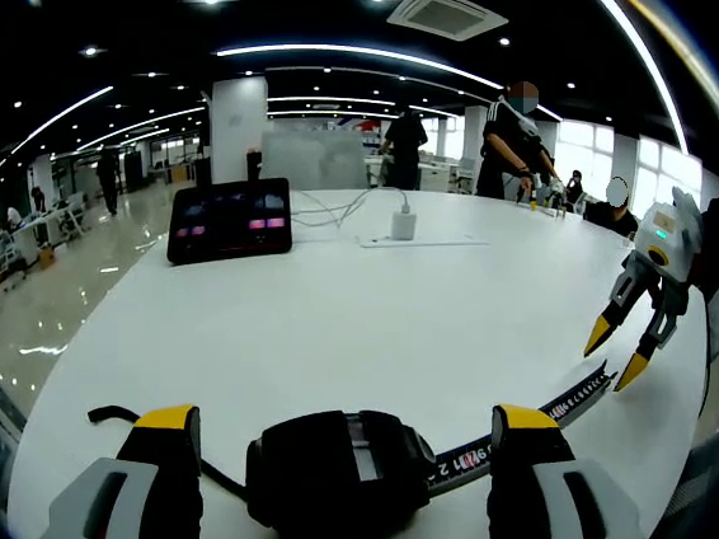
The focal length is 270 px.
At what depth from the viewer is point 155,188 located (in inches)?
156.35

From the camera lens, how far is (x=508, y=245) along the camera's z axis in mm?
571

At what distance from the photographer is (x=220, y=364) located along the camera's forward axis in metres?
0.218

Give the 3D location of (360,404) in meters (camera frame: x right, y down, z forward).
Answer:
(0.001, 0.107, 0.194)

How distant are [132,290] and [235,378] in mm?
285

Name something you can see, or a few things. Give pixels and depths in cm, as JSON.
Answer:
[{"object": "tape measure case", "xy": [337, 478], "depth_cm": 7.0}]

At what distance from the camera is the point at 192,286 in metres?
0.339

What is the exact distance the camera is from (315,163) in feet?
3.459

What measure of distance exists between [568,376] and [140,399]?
429mm

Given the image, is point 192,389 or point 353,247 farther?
point 353,247

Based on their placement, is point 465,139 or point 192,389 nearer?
point 192,389

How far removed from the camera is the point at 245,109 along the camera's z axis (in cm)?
380.9

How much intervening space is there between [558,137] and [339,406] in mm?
6984

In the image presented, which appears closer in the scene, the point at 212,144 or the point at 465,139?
the point at 212,144

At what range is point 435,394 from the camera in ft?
0.669

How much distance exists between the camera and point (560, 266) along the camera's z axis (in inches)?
19.26

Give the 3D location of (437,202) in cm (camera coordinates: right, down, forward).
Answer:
(28.9, -25.0, 94.8)

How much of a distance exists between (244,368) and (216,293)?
0.503 ft
